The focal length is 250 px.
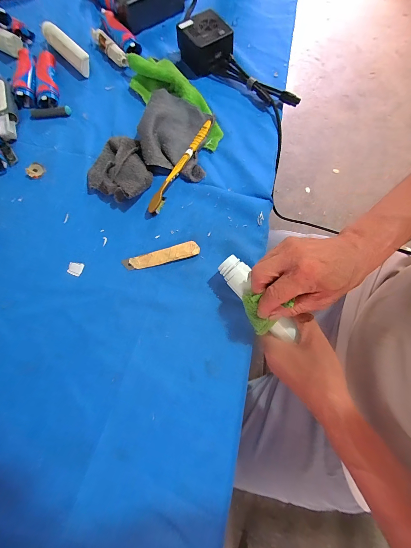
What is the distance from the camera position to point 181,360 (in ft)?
1.051

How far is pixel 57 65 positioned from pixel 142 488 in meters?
0.696

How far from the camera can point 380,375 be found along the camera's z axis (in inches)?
11.55

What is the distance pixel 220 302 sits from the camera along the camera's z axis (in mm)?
336

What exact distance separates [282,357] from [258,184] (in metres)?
0.254

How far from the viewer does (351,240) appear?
0.882 ft

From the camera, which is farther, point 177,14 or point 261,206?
point 177,14

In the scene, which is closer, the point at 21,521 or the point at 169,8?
the point at 21,521

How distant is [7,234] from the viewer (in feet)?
1.237

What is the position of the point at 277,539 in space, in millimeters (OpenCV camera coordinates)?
(225, 831, 780)

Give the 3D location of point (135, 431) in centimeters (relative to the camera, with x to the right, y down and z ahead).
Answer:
(-8.3, 18.8, 29.9)

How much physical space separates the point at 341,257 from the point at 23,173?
1.590ft

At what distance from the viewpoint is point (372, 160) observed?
1092 mm

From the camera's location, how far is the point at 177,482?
28.1cm

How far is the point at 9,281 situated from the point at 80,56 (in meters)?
0.415

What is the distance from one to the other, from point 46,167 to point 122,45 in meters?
0.271

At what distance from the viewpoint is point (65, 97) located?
440 millimetres

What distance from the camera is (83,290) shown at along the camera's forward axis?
1.139 ft

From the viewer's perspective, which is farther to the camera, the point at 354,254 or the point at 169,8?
the point at 169,8

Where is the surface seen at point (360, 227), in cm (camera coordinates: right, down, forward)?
(17.2, -5.1, 27.6)

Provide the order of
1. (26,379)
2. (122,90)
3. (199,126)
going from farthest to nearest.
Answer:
(122,90) > (199,126) > (26,379)

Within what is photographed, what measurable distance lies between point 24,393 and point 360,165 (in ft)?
4.433

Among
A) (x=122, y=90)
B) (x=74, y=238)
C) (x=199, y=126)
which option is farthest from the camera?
(x=122, y=90)
